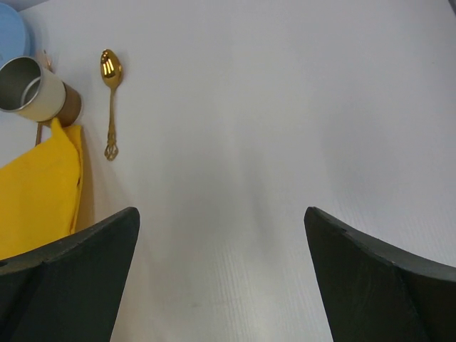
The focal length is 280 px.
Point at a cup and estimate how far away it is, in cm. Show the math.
Pixel: (21, 96)
Edge pixels: (31, 119), (46, 69)
Apparent size = sqrt((46 - 31)^2 + (119 - 69)^2) = 52 px
True size ≈ 6.7 cm
Depth = focal length * true size / apparent size = 280 * 6.7 / 52 = 36.1 cm
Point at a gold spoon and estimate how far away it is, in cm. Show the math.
Pixel: (110, 64)
Edge pixels: (111, 50), (111, 160)
Apparent size = 160 - 50 = 110 px
True size ≈ 16.0 cm
Depth = focal length * true size / apparent size = 280 * 16.0 / 110 = 40.7 cm
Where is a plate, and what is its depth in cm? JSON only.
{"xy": [15, 38], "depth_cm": 46.5}
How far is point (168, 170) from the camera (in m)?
0.368
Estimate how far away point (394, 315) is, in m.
0.072
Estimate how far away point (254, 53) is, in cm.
37.7
